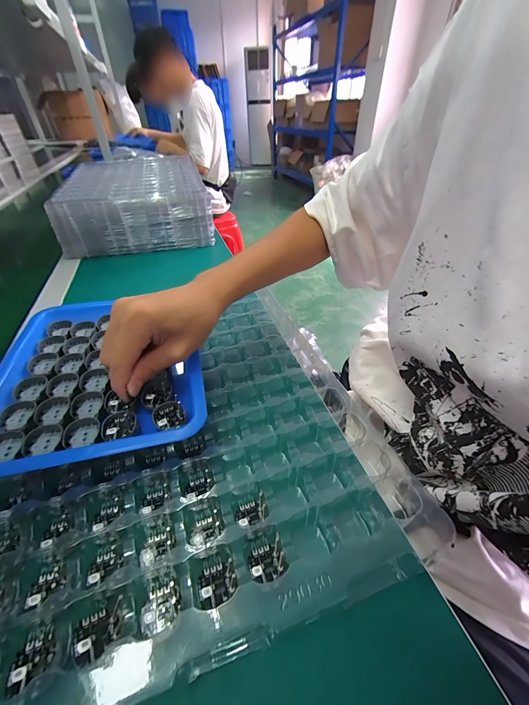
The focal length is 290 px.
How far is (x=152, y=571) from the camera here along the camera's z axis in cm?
18.1

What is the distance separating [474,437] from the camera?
8.65 inches

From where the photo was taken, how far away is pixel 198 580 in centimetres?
17.5

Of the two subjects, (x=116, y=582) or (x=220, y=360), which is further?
(x=220, y=360)

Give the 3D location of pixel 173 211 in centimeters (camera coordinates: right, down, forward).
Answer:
(-18.1, -28.0, 56.9)

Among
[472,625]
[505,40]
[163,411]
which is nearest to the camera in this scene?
[505,40]

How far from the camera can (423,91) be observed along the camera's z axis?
0.208 metres

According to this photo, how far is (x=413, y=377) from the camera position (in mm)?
262

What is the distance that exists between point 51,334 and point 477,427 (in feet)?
1.379

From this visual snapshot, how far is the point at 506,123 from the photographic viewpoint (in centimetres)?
15.6

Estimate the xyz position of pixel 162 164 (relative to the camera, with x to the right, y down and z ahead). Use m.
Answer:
(-0.267, -0.490, 0.747)

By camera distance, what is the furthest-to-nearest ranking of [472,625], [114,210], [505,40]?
[114,210], [472,625], [505,40]

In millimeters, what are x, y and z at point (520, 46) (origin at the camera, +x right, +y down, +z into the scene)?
(131, -157, 147)

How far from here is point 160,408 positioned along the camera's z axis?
23.9 cm

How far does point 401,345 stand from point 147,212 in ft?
1.754

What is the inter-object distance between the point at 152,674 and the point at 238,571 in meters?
0.056

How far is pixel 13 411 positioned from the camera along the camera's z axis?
235mm

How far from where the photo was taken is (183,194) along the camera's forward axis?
0.577 metres

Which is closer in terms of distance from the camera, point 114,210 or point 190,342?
point 190,342

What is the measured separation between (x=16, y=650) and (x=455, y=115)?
1.317ft

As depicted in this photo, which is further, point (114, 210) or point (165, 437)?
point (114, 210)

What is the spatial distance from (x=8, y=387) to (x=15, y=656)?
0.608ft

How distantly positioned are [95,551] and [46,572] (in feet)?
0.088
